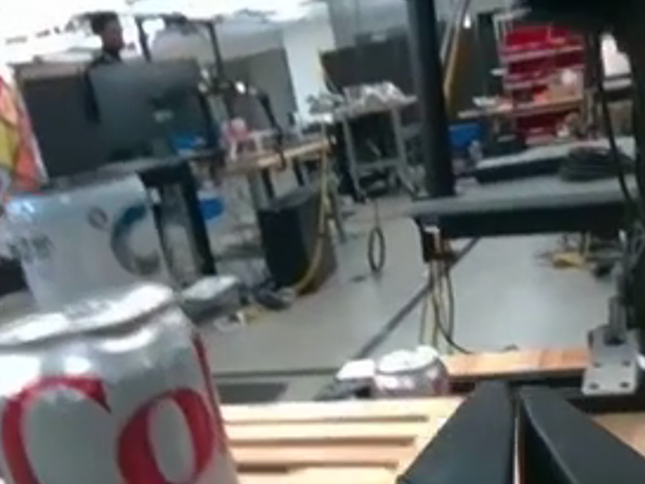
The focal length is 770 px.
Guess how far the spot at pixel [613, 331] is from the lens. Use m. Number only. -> 0.83
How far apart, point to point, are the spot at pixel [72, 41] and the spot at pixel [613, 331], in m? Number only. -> 5.13
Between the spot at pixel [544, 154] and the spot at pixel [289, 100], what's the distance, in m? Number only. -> 4.41
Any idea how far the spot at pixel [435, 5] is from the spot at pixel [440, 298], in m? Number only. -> 0.51
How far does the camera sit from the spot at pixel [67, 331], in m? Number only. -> 0.22
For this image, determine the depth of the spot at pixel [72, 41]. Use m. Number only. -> 5.37
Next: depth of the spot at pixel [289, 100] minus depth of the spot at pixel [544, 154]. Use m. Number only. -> 4.29
